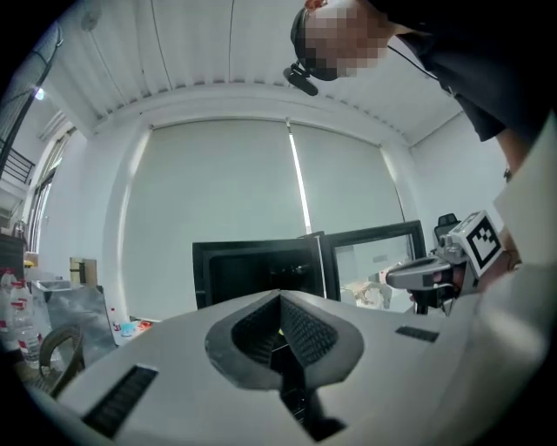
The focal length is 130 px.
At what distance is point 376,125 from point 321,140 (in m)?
1.350

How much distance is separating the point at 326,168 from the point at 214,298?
1730 millimetres

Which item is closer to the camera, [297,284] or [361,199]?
[297,284]

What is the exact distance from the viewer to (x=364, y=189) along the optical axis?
1631mm

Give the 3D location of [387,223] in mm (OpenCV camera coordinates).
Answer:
(1632, -30, 1621)

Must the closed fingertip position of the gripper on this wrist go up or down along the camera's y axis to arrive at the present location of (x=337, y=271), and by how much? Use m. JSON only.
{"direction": "down", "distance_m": 0.095}

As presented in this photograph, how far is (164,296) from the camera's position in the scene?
85.5cm

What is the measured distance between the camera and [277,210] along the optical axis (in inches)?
49.54

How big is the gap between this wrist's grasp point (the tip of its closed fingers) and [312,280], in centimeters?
35.3

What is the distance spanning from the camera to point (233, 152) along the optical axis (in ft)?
4.240

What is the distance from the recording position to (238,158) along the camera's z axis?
1.289 metres

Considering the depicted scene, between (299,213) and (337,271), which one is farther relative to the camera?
(299,213)

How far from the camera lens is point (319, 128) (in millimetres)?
1706

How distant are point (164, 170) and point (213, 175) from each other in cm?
57.8

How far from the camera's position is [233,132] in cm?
135.0

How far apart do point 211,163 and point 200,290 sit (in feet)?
4.411

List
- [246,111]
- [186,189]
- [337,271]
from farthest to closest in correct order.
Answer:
[246,111] → [186,189] → [337,271]

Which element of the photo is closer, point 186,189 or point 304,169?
point 186,189

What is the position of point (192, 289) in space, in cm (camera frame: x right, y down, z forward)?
(-73.3, 55.2, 94.1)

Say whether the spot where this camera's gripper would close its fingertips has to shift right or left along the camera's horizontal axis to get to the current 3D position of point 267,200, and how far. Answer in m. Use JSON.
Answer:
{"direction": "left", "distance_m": 0.112}

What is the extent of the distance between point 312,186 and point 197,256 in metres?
1.376

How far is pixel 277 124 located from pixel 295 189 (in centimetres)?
104.3

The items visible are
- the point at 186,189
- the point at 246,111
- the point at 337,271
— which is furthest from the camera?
the point at 246,111

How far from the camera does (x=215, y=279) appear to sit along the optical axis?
0.309 m

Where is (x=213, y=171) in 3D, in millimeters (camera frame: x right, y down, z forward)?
(-656, -552, 1197)

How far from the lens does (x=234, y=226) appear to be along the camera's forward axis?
1.135 metres

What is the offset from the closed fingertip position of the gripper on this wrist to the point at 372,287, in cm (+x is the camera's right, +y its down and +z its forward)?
(33.6, 17.3, 28.5)
